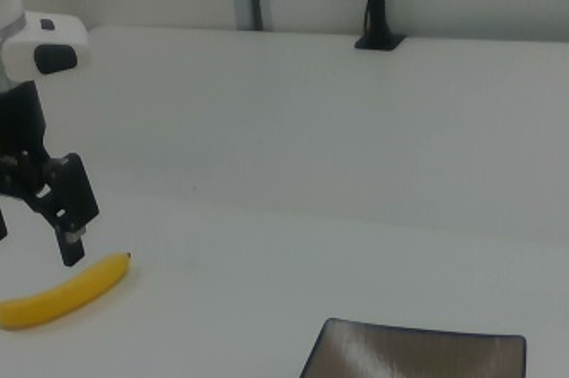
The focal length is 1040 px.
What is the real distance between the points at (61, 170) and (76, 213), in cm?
4.0
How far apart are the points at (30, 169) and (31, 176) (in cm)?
0.7
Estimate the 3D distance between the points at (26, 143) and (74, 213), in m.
0.068
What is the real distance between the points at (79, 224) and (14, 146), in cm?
8.2
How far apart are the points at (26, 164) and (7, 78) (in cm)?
7.9
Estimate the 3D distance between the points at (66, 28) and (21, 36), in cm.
4.2
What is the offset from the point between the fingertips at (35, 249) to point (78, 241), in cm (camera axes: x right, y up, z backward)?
4.5, 0.7, 4.1
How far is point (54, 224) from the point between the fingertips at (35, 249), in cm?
6.7
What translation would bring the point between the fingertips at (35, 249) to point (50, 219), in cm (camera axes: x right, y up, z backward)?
2.4, 2.5, 5.8
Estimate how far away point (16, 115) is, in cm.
82.5
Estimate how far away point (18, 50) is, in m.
0.792
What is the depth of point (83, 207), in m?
0.872
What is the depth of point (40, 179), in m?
0.859
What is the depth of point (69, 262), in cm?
89.6
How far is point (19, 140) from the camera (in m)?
0.834
